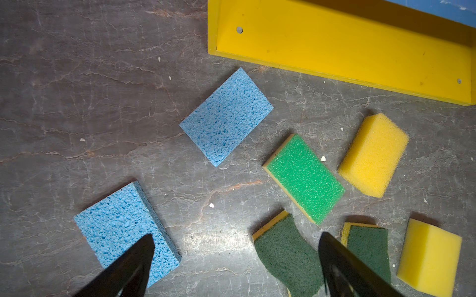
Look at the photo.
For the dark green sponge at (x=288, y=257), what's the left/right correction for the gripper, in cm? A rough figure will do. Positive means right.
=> 7
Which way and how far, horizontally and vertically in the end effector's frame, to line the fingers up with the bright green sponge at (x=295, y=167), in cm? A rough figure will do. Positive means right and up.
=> 9, -5
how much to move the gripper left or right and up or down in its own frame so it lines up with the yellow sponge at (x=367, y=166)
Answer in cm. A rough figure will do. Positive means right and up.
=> 20, -5
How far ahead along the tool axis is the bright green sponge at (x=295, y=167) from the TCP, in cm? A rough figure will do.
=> 14
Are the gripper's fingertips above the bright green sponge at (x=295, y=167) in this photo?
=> No
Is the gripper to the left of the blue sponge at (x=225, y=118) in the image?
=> No
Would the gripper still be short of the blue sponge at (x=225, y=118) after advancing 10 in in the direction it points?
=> No
